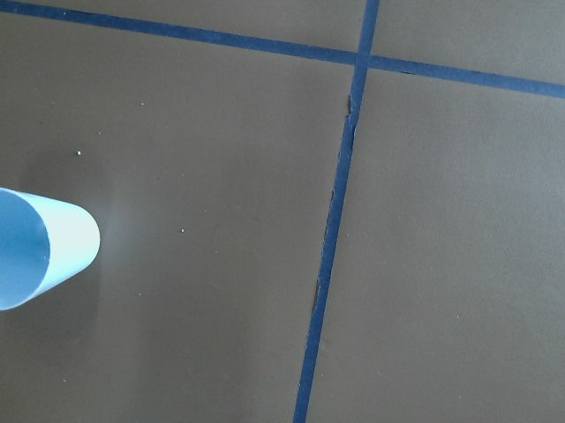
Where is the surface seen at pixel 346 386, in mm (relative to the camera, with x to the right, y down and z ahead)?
(50, 142, 327)

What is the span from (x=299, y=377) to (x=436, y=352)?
11.1 centimetres

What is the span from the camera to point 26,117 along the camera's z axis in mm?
335

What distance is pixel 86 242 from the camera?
0.31 m

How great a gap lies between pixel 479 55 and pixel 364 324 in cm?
23.1

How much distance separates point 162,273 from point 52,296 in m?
0.10

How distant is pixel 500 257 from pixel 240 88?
246 mm

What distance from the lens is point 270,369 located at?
33.0 centimetres

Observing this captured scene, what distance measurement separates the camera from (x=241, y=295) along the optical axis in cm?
33.0

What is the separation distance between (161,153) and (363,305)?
20.3cm

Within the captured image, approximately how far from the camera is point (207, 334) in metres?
0.33

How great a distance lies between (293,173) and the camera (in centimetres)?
32.7

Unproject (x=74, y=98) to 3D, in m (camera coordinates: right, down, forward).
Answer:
(-0.171, -0.092, 0.333)

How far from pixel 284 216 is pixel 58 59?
225 mm

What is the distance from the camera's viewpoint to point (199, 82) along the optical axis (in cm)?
32.9

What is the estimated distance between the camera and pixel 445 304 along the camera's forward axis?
32.3cm

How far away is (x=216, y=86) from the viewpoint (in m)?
0.33

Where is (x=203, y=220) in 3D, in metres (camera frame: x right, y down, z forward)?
(-0.065, 0.009, 0.330)
